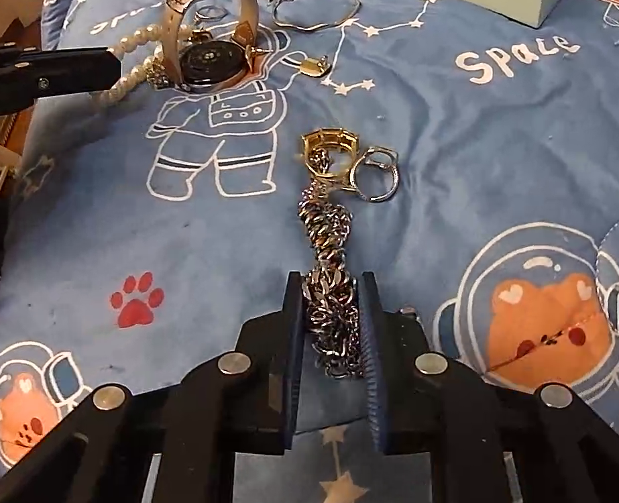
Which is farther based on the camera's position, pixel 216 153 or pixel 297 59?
pixel 297 59

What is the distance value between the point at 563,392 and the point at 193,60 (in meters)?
0.216

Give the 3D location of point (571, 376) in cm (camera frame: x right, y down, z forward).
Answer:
(8.1, 4.4, 10.8)

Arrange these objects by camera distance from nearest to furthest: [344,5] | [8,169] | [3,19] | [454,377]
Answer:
[454,377] < [344,5] < [8,169] < [3,19]

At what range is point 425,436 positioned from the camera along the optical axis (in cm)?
7.1

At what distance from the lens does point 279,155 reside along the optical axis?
0.531 ft

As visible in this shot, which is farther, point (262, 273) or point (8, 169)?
point (8, 169)

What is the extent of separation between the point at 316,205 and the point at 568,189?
9.7cm

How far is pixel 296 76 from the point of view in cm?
18.5

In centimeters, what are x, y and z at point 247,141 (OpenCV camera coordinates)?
(-2.6, -4.5, 16.7)

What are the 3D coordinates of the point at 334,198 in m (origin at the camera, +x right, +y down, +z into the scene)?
(0.009, -0.019, 0.149)

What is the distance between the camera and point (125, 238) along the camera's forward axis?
0.498 ft

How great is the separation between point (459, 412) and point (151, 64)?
21.0 centimetres

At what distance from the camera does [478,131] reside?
0.152 m

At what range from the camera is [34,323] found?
14.3 centimetres

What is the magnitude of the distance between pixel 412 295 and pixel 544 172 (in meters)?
0.073

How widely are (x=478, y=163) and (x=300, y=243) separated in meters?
0.074

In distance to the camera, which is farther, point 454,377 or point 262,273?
point 262,273

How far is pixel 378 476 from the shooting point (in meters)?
0.107

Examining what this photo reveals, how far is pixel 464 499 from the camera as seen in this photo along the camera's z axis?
0.050 meters

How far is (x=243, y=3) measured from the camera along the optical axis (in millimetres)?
187

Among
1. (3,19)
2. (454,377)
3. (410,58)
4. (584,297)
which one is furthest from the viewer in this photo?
(3,19)

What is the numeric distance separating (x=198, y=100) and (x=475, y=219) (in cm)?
14.0
